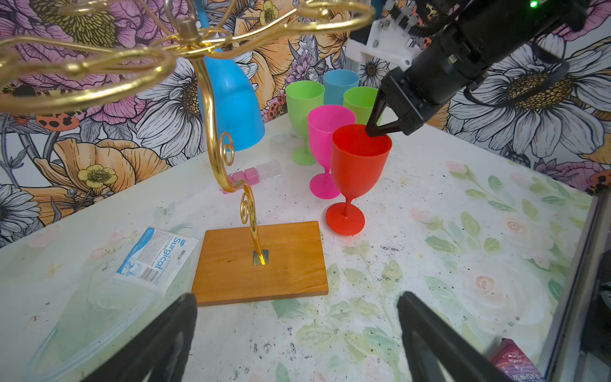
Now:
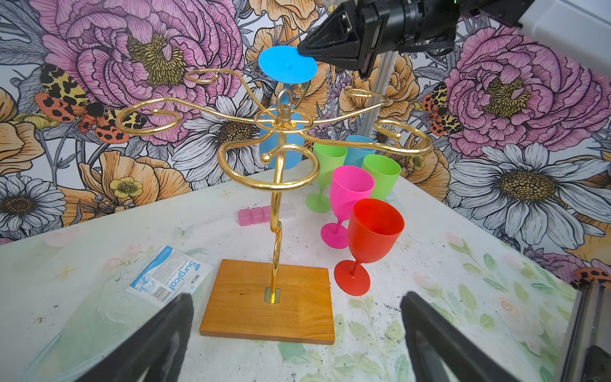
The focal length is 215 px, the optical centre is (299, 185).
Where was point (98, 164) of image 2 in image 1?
[56, 157]
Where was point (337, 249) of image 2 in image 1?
[328, 199]
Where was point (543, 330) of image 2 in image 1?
[553, 244]
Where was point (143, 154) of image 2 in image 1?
[103, 136]
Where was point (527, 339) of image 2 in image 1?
[535, 255]
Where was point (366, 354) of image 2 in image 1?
[363, 297]
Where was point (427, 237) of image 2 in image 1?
[425, 170]
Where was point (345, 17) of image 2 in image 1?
out of view
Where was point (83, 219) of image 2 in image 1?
[64, 216]
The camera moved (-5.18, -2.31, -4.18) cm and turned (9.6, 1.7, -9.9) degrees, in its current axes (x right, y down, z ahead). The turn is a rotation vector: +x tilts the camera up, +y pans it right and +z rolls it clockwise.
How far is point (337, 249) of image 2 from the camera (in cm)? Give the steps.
Match in image 1: (328, 199)
Lens distortion: small
Without the rotation = (328, 199) rotated by (-9.6, -1.7, 9.9) degrees = (316, 240)
Parallax in x = 316 - 337 = -21 px
Pixels from centre = 316 - 299 = 17 px
Depth = (focal length * move right - pixels from centre * move ahead) / parallax = (215 * (-5.18) - 17 * (-4.18)) / (-21) = (-1113.7 - (-71.06)) / (-21) = -1042.64 / (-21) = 49.6 cm
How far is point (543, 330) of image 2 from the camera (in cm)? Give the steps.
Match in image 1: (553, 244)
Lens distortion: small, but non-square pixels can throw off triangulation
Depth by eye ≈ 41.0 cm
